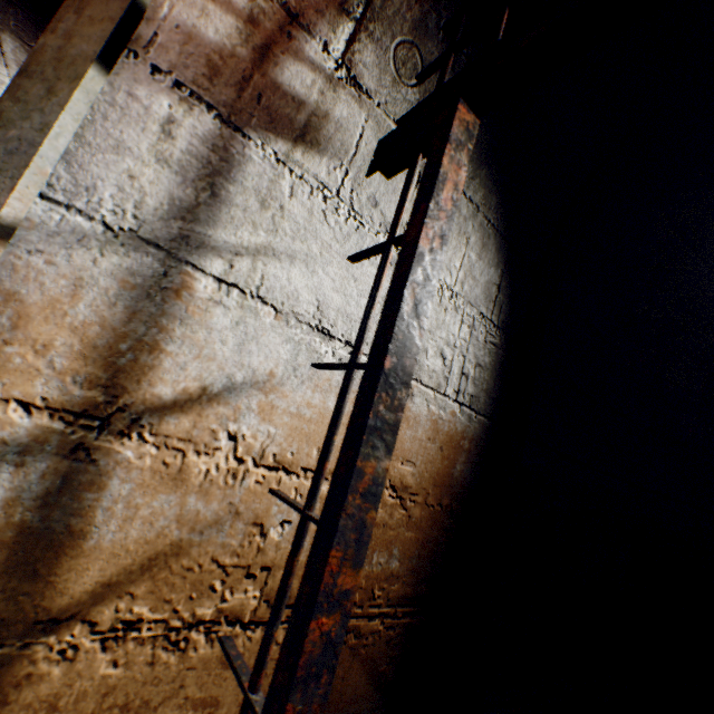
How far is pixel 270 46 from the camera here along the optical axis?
819mm

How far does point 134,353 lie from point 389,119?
923 millimetres

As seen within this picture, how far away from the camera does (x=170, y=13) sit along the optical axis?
0.71m

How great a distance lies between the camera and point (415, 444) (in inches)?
43.2

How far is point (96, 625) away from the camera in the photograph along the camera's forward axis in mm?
616

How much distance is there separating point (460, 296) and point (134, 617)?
1.19m

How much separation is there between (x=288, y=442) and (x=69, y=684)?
0.53 metres

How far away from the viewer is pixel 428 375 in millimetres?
1139

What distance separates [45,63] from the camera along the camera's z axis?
64 cm

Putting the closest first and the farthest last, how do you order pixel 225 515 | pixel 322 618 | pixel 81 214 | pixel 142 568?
1. pixel 322 618
2. pixel 81 214
3. pixel 142 568
4. pixel 225 515

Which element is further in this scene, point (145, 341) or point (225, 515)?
point (225, 515)

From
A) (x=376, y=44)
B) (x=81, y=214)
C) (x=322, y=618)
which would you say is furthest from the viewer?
(x=376, y=44)

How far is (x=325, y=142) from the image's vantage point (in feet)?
2.99

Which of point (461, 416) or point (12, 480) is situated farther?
point (461, 416)

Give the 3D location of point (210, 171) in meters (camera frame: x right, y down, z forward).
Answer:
(-0.31, -0.39, 0.74)

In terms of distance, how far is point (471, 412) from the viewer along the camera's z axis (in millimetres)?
1271

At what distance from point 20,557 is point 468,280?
51.3 inches

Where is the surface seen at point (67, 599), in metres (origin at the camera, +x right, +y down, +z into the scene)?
(-0.48, 0.40, 0.59)

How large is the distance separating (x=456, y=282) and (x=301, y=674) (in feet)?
3.60

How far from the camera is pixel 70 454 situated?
60 centimetres

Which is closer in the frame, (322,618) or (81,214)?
(322,618)

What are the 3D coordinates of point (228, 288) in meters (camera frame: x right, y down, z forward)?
(-0.27, -0.15, 0.76)

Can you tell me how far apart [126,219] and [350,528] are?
0.67m
